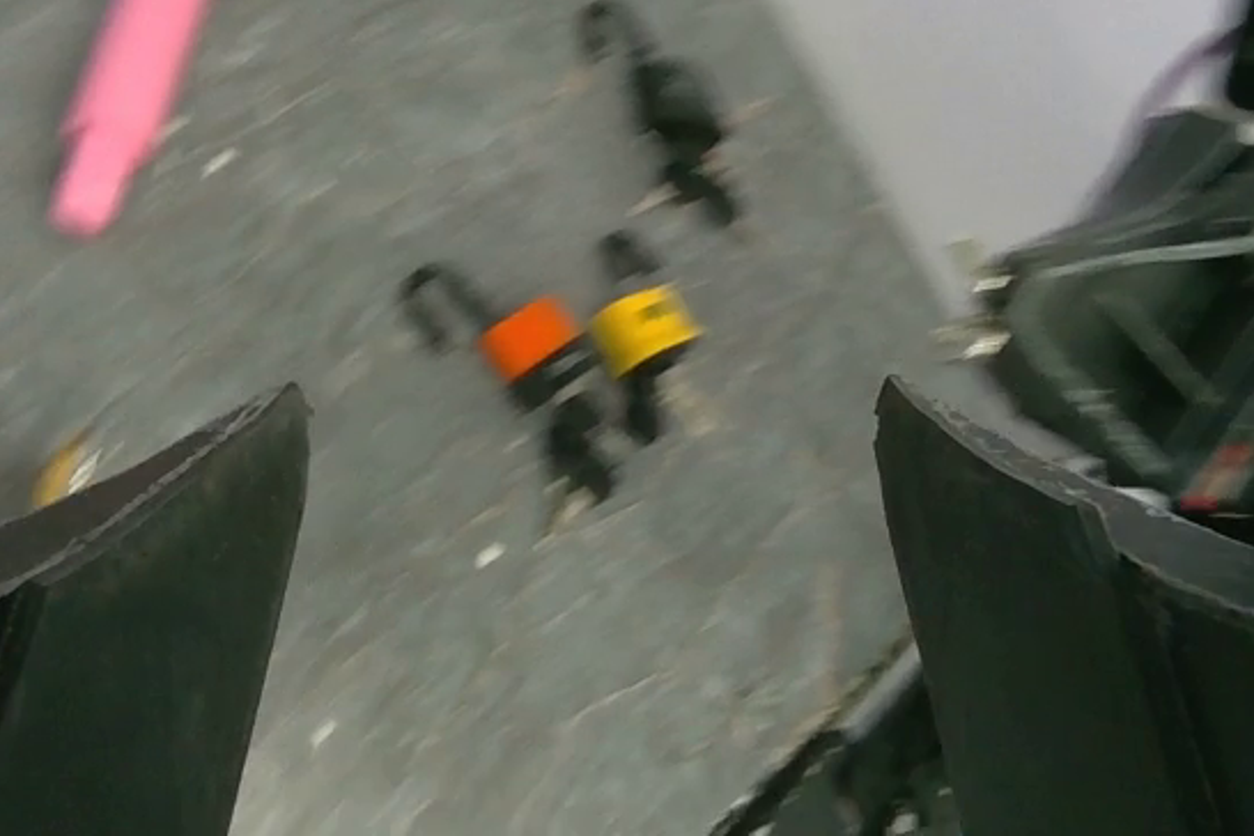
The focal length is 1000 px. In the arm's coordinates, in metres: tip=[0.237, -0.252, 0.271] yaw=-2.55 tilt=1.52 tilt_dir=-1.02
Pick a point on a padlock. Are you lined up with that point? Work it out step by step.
Padlock: at (644, 329)
Going straight down, the gripper lands at: (133, 725)
Error right in the picture ≈ 0.182 m
Error up in the picture ≈ 0.203 m
Picture right, in the arm's axes = (cos(yaw), sin(yaw)) = (cos(-2.55), sin(-2.55)) = (-0.830, -0.558)
Picture up, in the arm's axes = (-sin(yaw), cos(yaw)) = (0.558, -0.830)
Move = error right * picture right + error up * picture up = 0.182 * (-0.830, -0.558) + 0.203 * (0.558, -0.830) = (-0.038, -0.270) m
Goal = tip + move = (0.237, -0.252) + (-0.038, -0.270) = (0.199, -0.522) m
Length of the move = sqrt((-0.038)^2 + (-0.270)^2) = 0.273 m
Lined up (within 0.02 m)? 0.273 >= 0.02, so no
